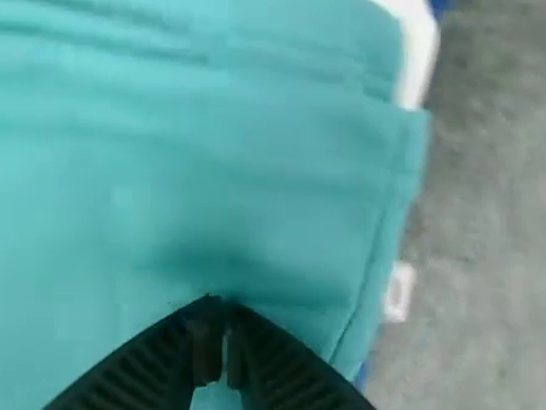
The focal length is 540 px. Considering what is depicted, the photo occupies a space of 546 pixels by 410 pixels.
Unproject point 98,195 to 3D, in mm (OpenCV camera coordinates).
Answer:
(-46, -3, 143)

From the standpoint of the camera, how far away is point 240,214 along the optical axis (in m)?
0.14

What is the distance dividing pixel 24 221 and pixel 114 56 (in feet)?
0.16

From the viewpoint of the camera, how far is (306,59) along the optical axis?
0.452ft

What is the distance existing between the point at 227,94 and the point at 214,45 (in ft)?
0.04

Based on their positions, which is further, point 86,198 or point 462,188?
point 462,188

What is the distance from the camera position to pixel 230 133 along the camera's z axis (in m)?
0.14

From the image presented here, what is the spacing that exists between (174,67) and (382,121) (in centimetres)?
5.4

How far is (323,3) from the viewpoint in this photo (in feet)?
0.45

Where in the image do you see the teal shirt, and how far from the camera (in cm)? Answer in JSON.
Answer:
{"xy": [104, 178], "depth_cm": 14.2}

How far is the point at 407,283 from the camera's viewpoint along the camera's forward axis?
7.39 inches

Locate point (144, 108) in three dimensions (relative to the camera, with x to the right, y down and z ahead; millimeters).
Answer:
(-32, -24, 138)

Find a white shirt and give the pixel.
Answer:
[411,21]

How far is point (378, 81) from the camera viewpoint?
14.1 centimetres

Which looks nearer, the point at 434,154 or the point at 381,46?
the point at 381,46

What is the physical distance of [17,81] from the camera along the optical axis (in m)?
0.13

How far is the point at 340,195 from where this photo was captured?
0.472 feet

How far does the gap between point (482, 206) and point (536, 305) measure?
1.72 inches
